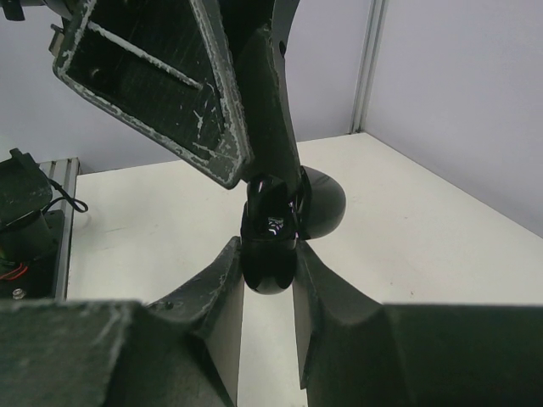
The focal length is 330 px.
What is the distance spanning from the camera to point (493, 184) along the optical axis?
61.7cm

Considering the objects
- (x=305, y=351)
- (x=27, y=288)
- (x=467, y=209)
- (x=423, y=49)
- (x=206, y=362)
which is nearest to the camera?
(x=206, y=362)

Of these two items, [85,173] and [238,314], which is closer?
[238,314]

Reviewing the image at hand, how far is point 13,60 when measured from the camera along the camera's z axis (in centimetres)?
58.2

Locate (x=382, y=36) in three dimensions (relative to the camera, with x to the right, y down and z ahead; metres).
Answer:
(0.268, -0.416, 0.802)

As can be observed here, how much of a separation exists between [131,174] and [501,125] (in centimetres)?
70.4

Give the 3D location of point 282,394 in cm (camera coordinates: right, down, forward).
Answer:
(1.0, 18.5, 32.0)

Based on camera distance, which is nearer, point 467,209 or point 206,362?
point 206,362

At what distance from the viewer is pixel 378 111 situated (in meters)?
0.866

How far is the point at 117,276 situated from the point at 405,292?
0.383 m

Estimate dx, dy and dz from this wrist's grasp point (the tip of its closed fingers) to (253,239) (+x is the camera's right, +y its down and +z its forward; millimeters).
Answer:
(-6, -5, -24)

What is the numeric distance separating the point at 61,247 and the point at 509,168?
74.9 centimetres

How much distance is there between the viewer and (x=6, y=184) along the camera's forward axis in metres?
0.378

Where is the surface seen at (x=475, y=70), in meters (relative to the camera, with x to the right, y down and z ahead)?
(0.377, -0.251, 0.607)

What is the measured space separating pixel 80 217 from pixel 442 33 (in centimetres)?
76.0

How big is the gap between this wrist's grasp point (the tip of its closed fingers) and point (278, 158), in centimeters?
3.9

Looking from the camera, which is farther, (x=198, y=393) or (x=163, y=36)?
(x=163, y=36)

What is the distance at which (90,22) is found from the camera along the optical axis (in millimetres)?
117

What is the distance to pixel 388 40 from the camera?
78.8 cm

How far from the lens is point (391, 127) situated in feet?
2.737

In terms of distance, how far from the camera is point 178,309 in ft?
0.238

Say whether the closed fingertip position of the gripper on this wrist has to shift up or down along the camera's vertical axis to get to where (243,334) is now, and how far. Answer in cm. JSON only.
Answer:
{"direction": "down", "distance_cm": 12.8}

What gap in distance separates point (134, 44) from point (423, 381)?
0.140 m

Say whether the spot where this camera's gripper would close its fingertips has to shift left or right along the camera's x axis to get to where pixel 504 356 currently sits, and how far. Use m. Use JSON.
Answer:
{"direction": "right", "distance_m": 0.023}

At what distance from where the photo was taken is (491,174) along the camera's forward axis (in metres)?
0.617

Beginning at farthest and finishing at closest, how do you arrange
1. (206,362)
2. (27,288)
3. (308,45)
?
(308,45) > (27,288) > (206,362)

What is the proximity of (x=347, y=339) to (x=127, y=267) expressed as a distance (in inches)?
18.12
